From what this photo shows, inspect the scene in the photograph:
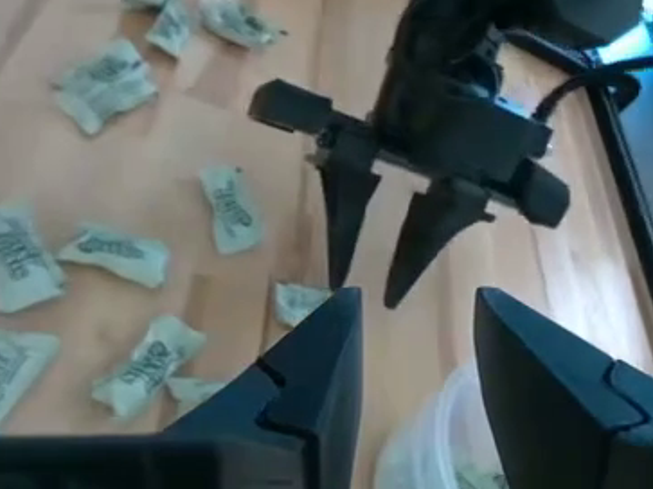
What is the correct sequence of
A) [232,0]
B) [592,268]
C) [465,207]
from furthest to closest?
[592,268] > [232,0] > [465,207]

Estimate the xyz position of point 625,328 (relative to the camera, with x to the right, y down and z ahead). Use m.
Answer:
(0.252, 0.070, 0.475)

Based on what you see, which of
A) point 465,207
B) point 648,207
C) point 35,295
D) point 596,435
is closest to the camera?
point 596,435

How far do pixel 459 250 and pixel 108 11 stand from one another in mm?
296

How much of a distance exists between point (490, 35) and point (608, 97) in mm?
470

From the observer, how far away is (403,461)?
0.28 metres

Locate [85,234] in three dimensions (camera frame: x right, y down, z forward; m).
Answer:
(-0.119, -0.005, 0.303)

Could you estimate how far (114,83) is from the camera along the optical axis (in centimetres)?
36.3

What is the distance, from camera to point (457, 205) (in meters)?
0.31

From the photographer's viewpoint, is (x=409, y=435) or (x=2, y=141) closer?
(x=409, y=435)

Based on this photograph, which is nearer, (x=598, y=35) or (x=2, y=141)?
(x=598, y=35)

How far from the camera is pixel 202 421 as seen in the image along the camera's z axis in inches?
2.48

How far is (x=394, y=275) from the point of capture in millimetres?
341

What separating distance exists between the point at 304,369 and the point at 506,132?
216 mm

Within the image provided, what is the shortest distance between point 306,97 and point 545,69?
1.603ft

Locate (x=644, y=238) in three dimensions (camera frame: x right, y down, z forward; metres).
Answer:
(0.311, -0.006, 0.547)

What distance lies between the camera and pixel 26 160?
32.0 cm

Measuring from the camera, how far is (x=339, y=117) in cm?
29.1

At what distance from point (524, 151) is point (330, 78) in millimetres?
243

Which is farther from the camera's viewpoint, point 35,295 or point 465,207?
point 465,207

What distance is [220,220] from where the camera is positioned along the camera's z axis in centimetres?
35.2

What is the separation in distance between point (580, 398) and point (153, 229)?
296mm

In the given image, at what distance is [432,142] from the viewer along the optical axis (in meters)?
0.28
